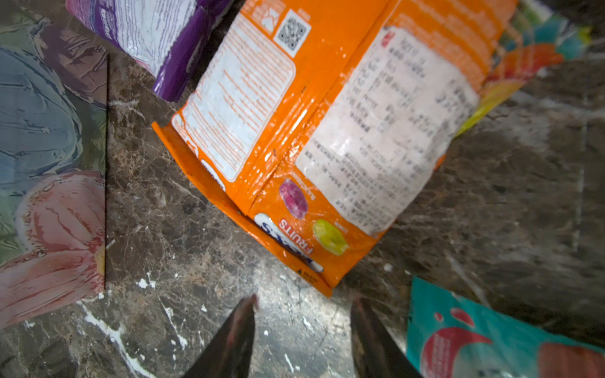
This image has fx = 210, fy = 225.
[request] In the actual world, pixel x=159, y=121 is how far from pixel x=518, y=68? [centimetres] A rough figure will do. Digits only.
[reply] 21
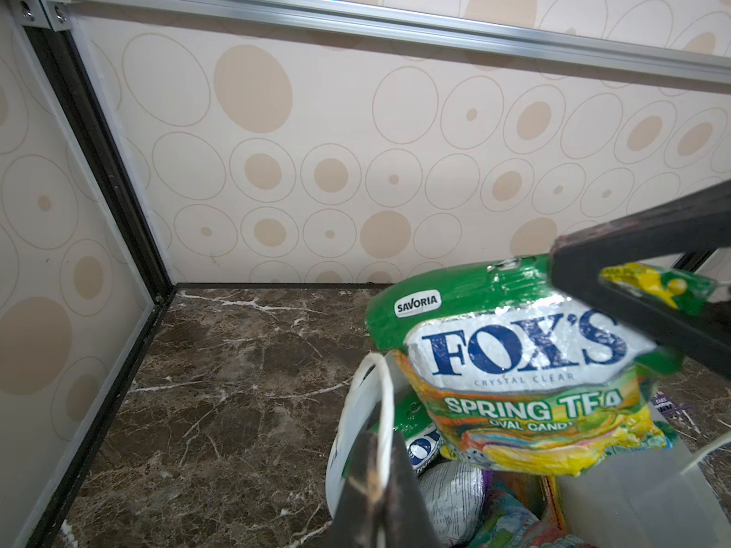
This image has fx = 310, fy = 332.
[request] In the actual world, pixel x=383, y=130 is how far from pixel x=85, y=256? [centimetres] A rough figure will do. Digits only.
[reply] 47
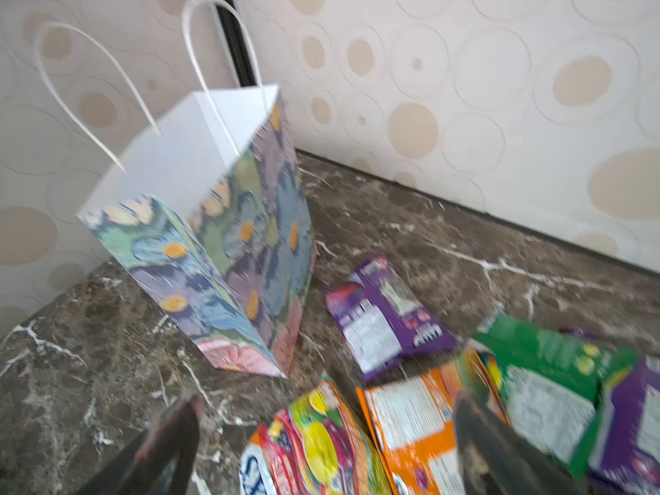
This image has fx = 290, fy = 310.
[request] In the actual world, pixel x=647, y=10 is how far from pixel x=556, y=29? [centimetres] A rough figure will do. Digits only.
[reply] 8
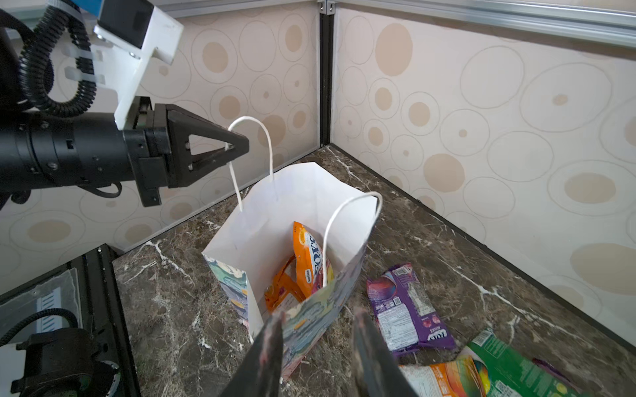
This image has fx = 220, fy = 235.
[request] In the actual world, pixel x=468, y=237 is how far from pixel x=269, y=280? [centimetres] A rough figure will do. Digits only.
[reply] 51
